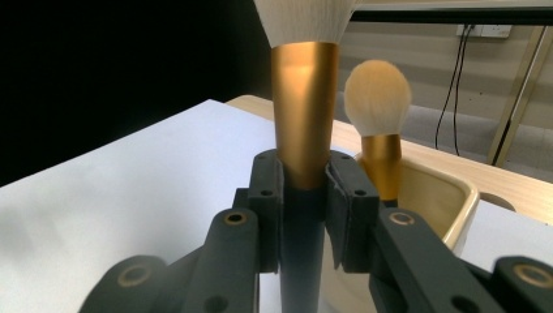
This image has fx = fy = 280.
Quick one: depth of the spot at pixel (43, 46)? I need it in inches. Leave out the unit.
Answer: 30.5
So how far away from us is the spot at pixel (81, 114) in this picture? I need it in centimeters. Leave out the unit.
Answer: 87.4
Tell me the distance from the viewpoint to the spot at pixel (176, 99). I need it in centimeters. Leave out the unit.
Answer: 109.1
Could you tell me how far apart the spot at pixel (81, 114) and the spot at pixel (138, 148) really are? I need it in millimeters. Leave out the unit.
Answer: 538
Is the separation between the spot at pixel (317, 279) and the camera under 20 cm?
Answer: yes
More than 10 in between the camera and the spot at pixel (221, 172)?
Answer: yes
